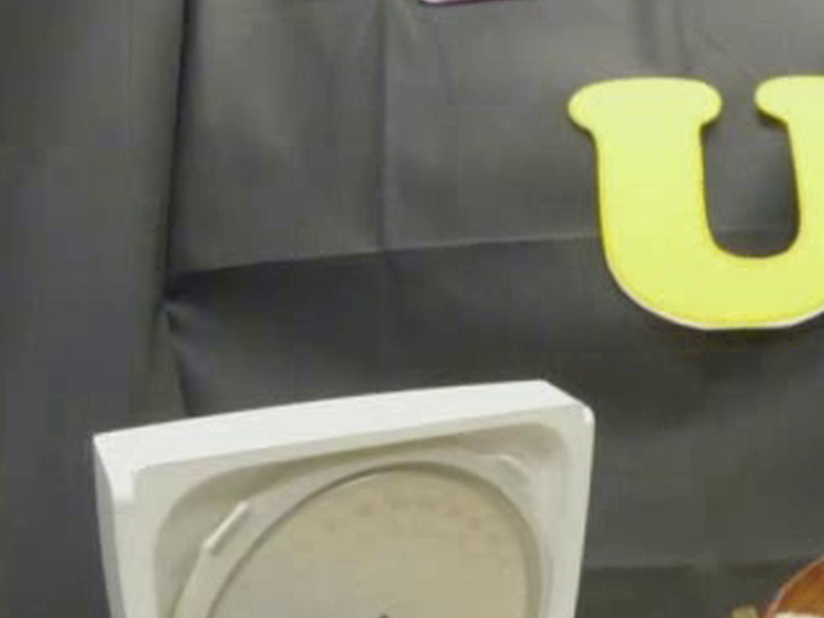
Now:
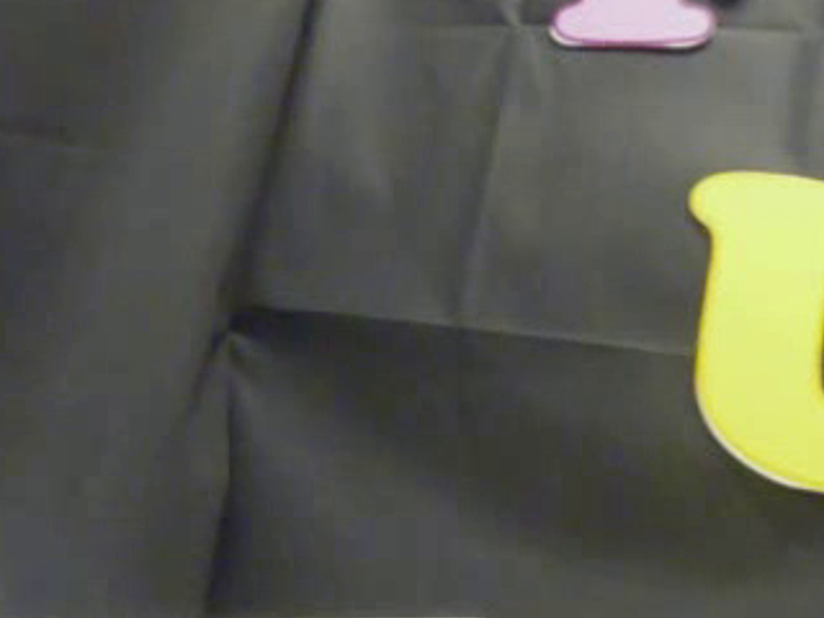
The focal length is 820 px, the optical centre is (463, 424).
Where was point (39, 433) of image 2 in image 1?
[18, 407]
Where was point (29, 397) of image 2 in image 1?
[3, 373]
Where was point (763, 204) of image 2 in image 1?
[631, 103]
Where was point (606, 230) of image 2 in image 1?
[500, 148]
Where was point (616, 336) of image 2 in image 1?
[527, 232]
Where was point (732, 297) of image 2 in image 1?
[620, 182]
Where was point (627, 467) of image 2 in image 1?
[559, 341]
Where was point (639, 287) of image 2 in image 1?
[539, 189]
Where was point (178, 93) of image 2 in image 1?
[86, 83]
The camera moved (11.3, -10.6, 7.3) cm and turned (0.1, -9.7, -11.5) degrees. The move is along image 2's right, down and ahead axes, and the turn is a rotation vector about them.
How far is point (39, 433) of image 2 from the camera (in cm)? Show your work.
In image 1: (18, 407)
Lens distortion: too large to triangulate
Depth by eye ≈ 74.0 cm
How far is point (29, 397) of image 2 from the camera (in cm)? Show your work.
In image 1: (3, 373)
Lens distortion: too large to triangulate
Depth by eye ≈ 72.5 cm
